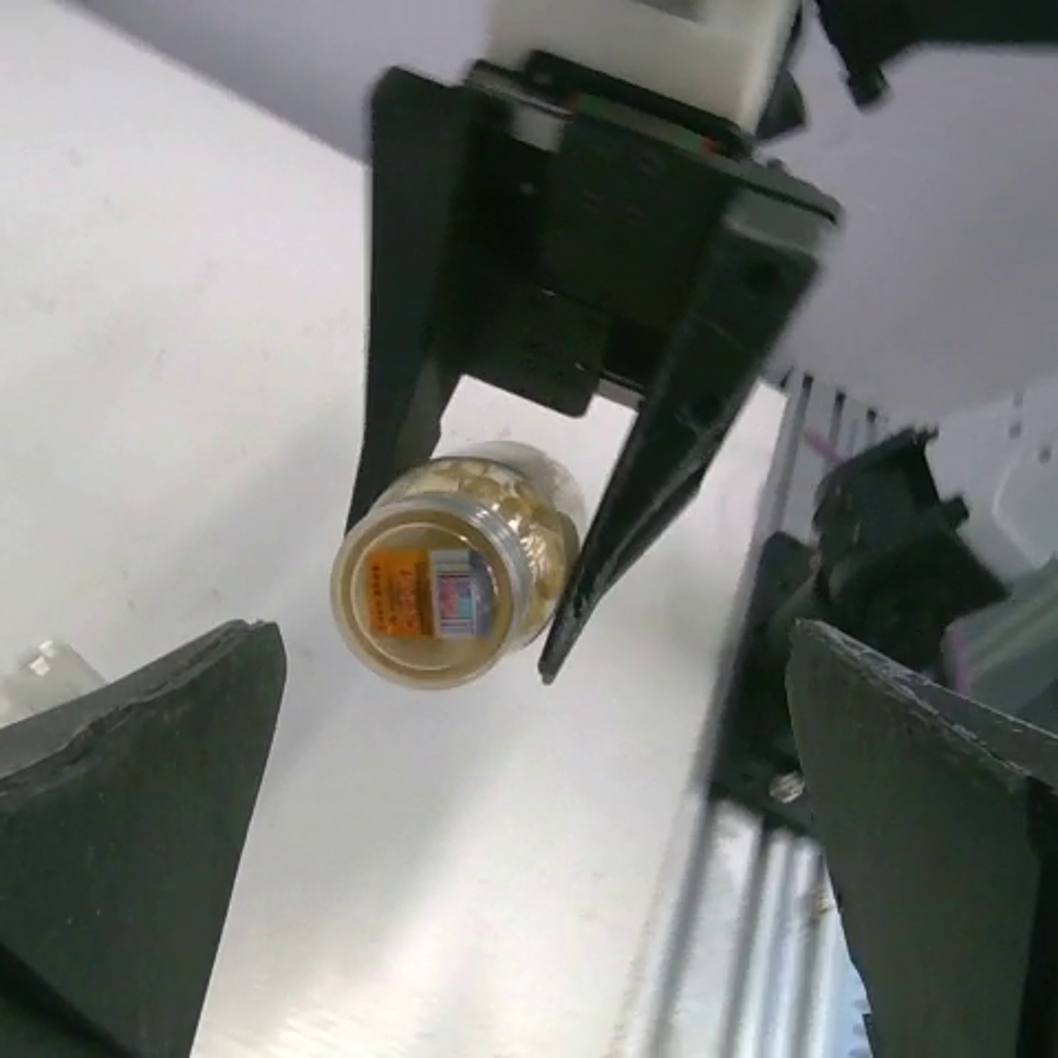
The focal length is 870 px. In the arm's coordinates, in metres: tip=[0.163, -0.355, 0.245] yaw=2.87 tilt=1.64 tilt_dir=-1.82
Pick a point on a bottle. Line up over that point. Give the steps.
Bottle: at (452, 571)
Where the gripper would land: (331, 1007)
Offset right in the image ≈ -0.012 m (as if seen from straight overhead; perspective puts the point's pixel right of the landing spot)
Offset up in the image ≈ 0.024 m
Image right, in the arm's axes = (cos(yaw), sin(yaw)) = (cos(2.87), sin(2.87)) = (-0.963, 0.268)
Image up, in the arm's axes = (-sin(yaw), cos(yaw)) = (-0.268, -0.963)
Move = offset right * image right + offset up * image up = -0.012 * (-0.963, 0.268) + 0.024 * (-0.268, -0.963) = (0.005, -0.026) m
Goal = tip + move = (0.163, -0.355) + (0.005, -0.026) = (0.168, -0.381) m
Distance to move = sqrt(0.005^2 + (-0.026)^2) = 0.026 m
Already lined up (within 0.02 m)? 0.026 >= 0.02, so no
